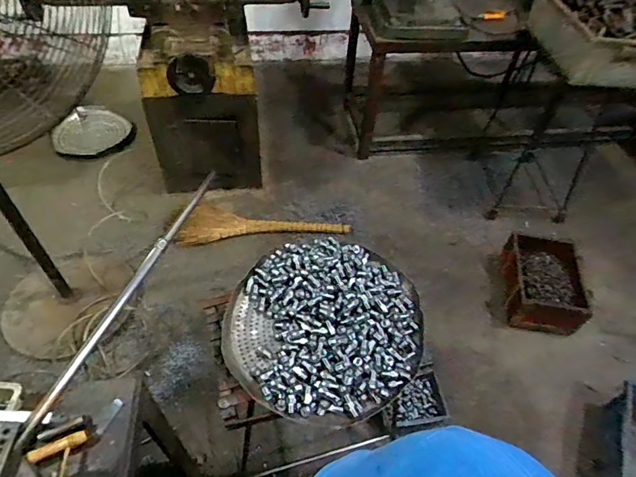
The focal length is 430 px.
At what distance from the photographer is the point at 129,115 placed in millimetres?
2485

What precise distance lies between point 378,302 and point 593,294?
1208 millimetres

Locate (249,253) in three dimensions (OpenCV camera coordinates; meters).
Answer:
(-0.299, 0.066, 1.890)

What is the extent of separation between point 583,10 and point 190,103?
4.790 feet

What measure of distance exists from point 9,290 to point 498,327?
1.898 m

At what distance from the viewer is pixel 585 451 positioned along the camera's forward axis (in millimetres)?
1347

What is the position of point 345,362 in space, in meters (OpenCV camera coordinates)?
(0.052, 0.229, 0.797)

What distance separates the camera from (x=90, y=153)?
7.359 ft

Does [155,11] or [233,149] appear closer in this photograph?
[155,11]

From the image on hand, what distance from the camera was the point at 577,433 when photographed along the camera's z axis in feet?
4.484

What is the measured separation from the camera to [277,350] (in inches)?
32.45

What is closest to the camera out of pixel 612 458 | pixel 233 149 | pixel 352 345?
pixel 352 345

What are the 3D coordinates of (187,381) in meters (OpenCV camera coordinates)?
(-0.447, 0.490, 1.480)

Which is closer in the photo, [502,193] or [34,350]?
[34,350]

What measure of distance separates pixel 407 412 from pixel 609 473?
2.054ft

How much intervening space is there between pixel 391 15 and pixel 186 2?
871 mm

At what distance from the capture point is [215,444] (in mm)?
1353

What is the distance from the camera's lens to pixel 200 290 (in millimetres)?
1802

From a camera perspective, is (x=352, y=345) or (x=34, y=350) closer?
(x=352, y=345)

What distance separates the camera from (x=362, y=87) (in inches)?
103.80

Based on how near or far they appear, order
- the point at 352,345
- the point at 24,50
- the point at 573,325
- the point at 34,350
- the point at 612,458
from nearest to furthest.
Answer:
the point at 352,345, the point at 24,50, the point at 612,458, the point at 34,350, the point at 573,325

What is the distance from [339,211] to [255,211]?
1.360 ft

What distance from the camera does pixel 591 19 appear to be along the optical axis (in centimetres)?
134.1
